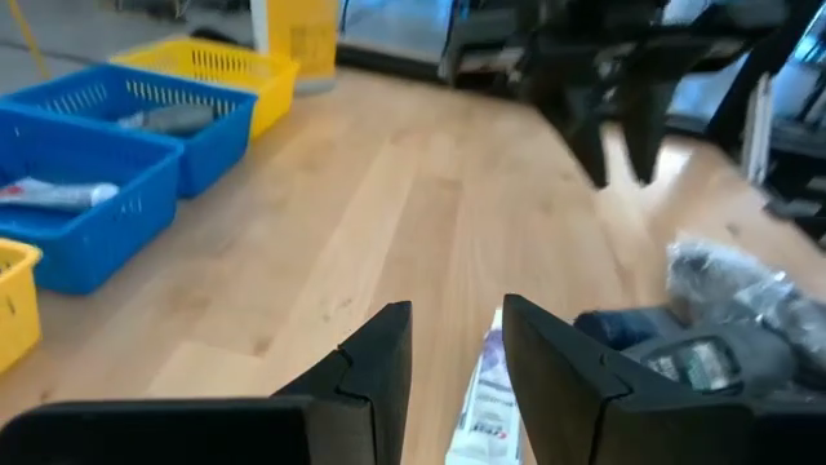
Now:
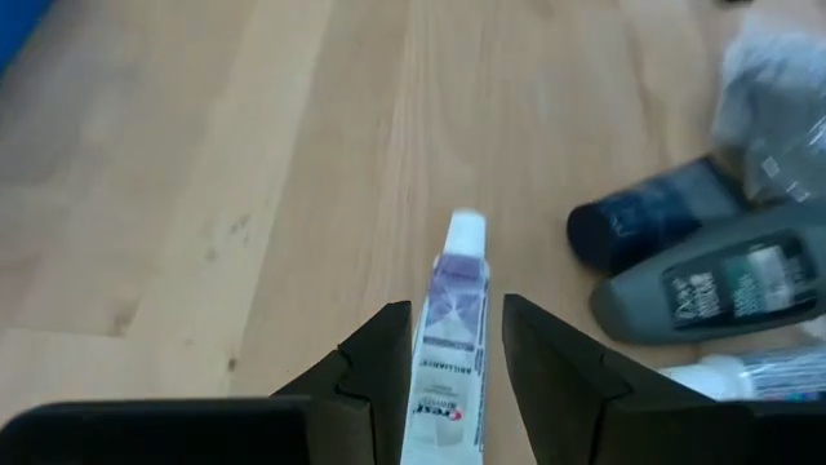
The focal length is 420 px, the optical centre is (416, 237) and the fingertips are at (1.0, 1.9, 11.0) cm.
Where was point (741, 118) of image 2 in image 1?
[683, 281]
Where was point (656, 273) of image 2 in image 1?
[636, 356]
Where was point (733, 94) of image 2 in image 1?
[676, 269]
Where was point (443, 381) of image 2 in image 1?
[493, 410]
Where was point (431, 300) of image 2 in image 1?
[484, 356]
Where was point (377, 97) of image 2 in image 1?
[439, 244]
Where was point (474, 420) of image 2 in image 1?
[515, 440]
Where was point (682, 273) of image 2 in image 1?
[652, 356]
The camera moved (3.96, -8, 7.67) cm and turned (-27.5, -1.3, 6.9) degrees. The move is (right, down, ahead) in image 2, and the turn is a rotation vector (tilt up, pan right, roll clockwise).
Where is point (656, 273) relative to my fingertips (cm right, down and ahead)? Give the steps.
Same point in image 1: (636, 356)
Lens distortion: small
With the camera's turn undone = (636, 356) rotated by (27.5, 1.3, -6.9) degrees = (648, 122)
Parallax in y = 122 - 273 = -151 px
Pixels from centre = 122 - 237 = -115 px
Depth = (focal length × move down - pixels from centre × move ahead) / parallax = (420 × (-8) - (-115) × 7.67) / (-151) = (-3360 - (-882.05)) / (-151) = -2477.95 / (-151) = 16.4 cm
Right of the camera = (x - centre x) × depth / focal length = (656 - 416) × 16.4 / 420 = 9.4 cm
Down from the camera = (y - centre y) × depth / focal length = (273 - 237) × 16.4 / 420 = 1.4 cm
From the fingertips = (right, down, depth) - fingertips = (9.4, 1.4, 16.4) - (1.0, 1.9, 11.0) = (8.4, -0.5, 5.4) cm
Is that point where the fingertips would close? no
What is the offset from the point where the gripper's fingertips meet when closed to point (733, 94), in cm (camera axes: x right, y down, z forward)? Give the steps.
Same point in image 1: (676, 269)
Lens distortion: small
With the camera's turn undone = (676, 269) rotated by (27.5, 1.3, -6.9) degrees = (707, 19)
Parallax in y = 19 - 94 = -75 px
Pixels from centre = 19 - 237 = -218 px
Depth = (focal length × move down - pixels from centre × move ahead) / parallax = (420 × (-8) - (-218) × 7.67) / (-75) = (-3360 - (-1672.06)) / (-75) = -1687.94 / (-75) = 22.5 cm
Right of the camera ≈ 17.3 cm
Down from the camera ≈ -7.7 cm
From the fingertips = (right, down, depth) - fingertips = (17.3, -7.7, 22.5) - (1.0, 1.9, 11.0) = (16.3, -9.6, 11.5) cm
Is that point where the fingertips would close? no
